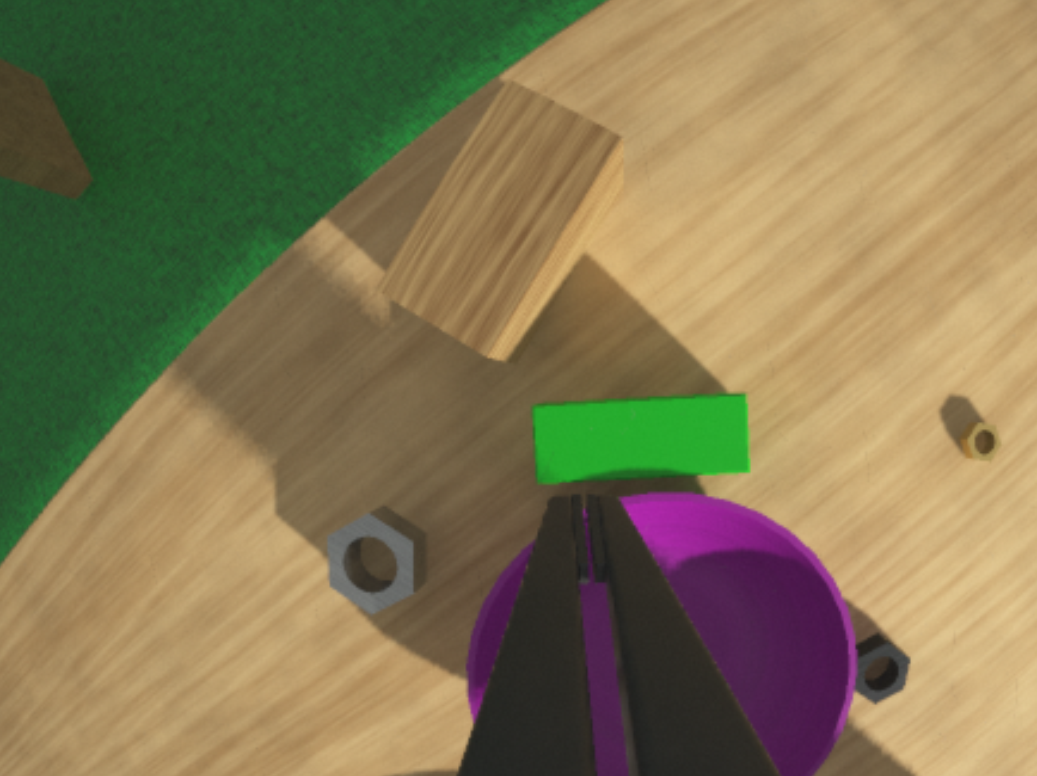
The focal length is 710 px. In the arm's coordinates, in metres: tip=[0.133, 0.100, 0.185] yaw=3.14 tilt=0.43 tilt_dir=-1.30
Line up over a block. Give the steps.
Block: at (641, 438)
Spot straight below the gripper: (600, 456)
Gap right in the picture ≈ 0.015 m
Gap up in the picture ≈ 0.007 m
Picture right, in the arm's axes = (cos(yaw), sin(yaw)) = (cos(3.14), sin(3.14)) = (-1.000, 0.002)
Picture up, in the arm's axes = (-sin(yaw), cos(yaw)) = (-0.002, -1.000)
Move = gap right · picture right + gap up · picture up = 0.015 · (-1.000, 0.002) + 0.007 · (-0.002, -1.000) = (-0.015, -0.007) m
Goal = tip + move = (0.133, 0.100) + (-0.015, -0.007) = (0.118, 0.093) m
Distance to move = √((-0.015)² + (-0.007)²) = 0.017 m
Already lined up (within 0.02 m)? 0.017 < 0.02, so yes
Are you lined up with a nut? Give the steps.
Nut: at (354, 569)
Spot straight below the gripper: (600, 456)
Gap right in the picture ≈ -0.108 m
Gap up in the picture ≈ -0.053 m
Picture right, in the arm's axes = (cos(yaw), sin(yaw)) = (cos(3.14), sin(3.14)) = (-1.000, 0.002)
Picture up, in the arm's axes = (-sin(yaw), cos(yaw)) = (-0.002, -1.000)
Move = gap right · picture right + gap up · picture up = -0.108 · (-1.000, 0.002) + (-0.053) · (-0.002, -1.000) = (0.108, 0.053) m
Goal = tip + move = (0.133, 0.100) + (0.108, 0.053) = (0.241, 0.153) m
Distance to move = √(0.108² + 0.053²) = 0.120 m
Lined up (within 0.02 m)? 0.120 ≥ 0.02, so no
